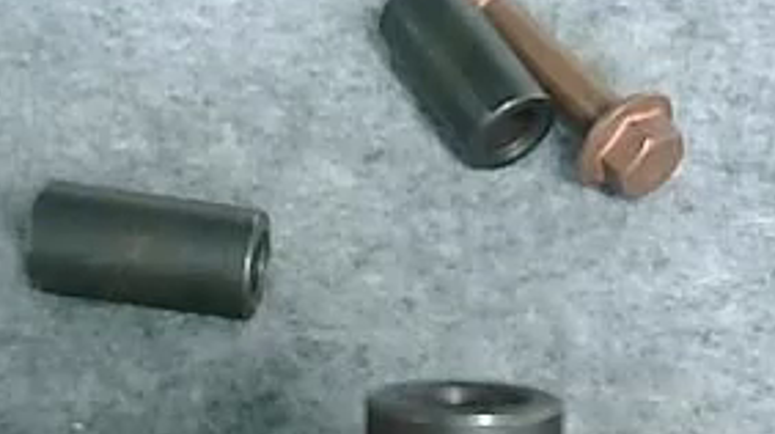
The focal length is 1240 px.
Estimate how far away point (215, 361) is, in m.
0.188
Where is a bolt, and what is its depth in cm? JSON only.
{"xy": [633, 149], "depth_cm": 20.7}
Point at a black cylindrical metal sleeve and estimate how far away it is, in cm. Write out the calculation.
Pixel: (119, 245)
Opposite edges: (31, 233), (264, 267)
Size in pixels = sqrt((264 - 31)^2 + (267 - 233)^2) = 235 px
Actual size: about 3.4 cm
Depth = focal length * actual size / size in pixels = 1240 * 3.4 / 235 = 17.9 cm
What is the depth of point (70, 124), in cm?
20.9
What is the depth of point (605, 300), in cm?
20.4
